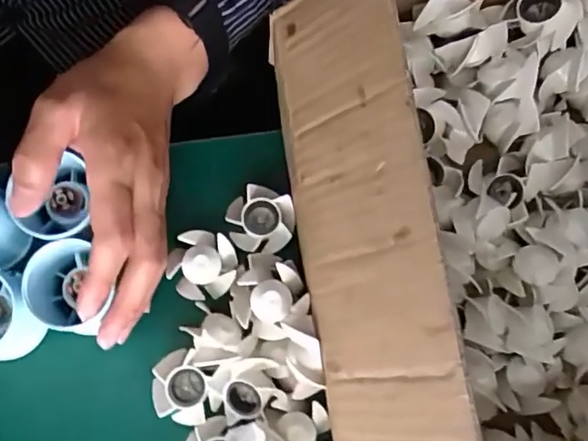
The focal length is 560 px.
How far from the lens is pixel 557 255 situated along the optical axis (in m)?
0.339

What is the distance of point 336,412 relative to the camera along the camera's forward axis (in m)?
0.291

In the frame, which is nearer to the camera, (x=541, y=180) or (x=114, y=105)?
(x=114, y=105)

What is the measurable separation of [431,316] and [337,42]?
5.97 inches

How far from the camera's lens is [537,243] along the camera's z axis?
344mm

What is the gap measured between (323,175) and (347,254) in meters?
0.045

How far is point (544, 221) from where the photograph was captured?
0.351 metres

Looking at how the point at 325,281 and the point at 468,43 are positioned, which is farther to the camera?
the point at 468,43

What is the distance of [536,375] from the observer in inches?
13.55

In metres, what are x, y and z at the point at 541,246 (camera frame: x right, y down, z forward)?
(0.146, 0.015, 0.341)

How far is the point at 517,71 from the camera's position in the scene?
14.23 inches

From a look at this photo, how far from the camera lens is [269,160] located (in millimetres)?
380

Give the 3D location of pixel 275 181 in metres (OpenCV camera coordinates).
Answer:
(-0.012, -0.026, 0.376)

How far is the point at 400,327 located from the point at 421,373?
2.2cm

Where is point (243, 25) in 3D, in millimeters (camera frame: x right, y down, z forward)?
(-36, -137, 391)

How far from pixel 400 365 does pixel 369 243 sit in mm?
60

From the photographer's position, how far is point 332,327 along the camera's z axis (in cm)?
30.0

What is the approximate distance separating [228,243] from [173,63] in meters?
0.120

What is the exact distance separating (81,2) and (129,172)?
283 mm

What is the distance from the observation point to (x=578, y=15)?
0.354 metres

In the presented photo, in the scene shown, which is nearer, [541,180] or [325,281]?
[325,281]
